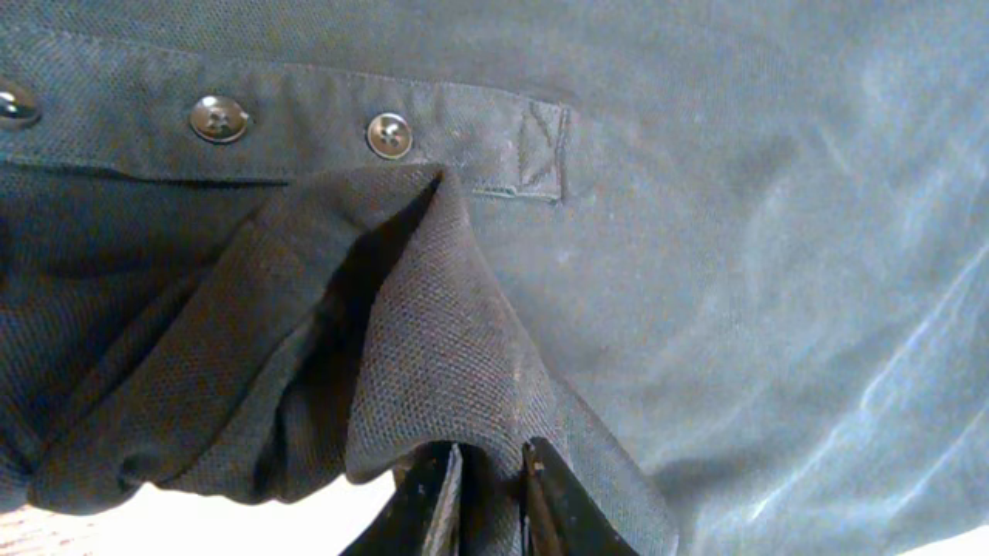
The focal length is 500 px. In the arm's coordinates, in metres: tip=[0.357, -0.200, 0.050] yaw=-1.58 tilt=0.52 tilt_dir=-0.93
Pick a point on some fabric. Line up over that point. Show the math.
Fabric: pixel (713, 155)
Spot straight below the gripper: (492, 456)
Gap right in the picture ≈ 0.112 m
Gap up in the picture ≈ 0.066 m
Picture right, in the arm's axes = (cos(yaw), sin(yaw)) = (cos(-1.58), sin(-1.58)) = (-0.009, -1.000)
Picture up, in the arm's axes = (-sin(yaw), cos(yaw)) = (1.000, -0.009)
Move = gap right × picture right + gap up × picture up = 0.112 × (-0.009, -1.000) + 0.066 × (1.000, -0.009) = (0.065, -0.113) m
Goal = tip + move = (0.357, -0.200) + (0.065, -0.113) = (0.422, -0.313) m
Distance to move = √(0.065² + (-0.113)²) = 0.130 m
Already lined up (within 0.02 m)? 0.130 ≥ 0.02, so no
